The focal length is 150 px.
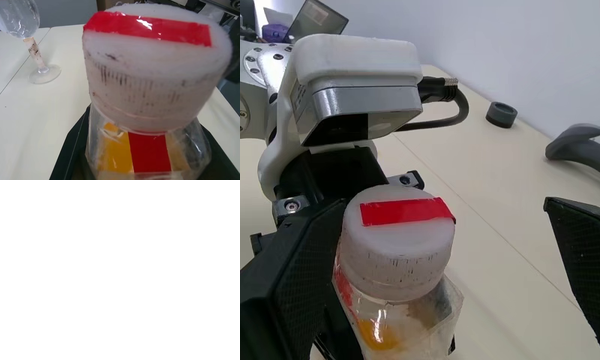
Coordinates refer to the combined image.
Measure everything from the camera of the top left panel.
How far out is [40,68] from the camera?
330 mm

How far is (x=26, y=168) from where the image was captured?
0.19 metres

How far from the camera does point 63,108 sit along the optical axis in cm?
25.6

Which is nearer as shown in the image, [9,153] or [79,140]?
[79,140]

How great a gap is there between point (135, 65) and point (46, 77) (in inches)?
12.57

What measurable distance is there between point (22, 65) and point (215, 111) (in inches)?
17.27

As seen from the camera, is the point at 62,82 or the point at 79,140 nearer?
the point at 79,140

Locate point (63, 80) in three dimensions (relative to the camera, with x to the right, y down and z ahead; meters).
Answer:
(-0.124, -0.025, 0.315)

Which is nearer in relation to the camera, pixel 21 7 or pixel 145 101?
pixel 145 101

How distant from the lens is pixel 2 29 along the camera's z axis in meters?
0.24

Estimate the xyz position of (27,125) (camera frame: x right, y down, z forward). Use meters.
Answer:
(-0.151, 0.055, 0.235)

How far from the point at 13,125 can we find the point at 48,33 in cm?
39.5

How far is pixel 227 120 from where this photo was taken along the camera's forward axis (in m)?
0.22

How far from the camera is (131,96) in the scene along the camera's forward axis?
7.6 cm

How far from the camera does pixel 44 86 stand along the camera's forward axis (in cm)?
30.5

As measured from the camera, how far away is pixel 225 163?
0.198ft

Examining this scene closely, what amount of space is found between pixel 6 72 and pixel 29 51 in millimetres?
120
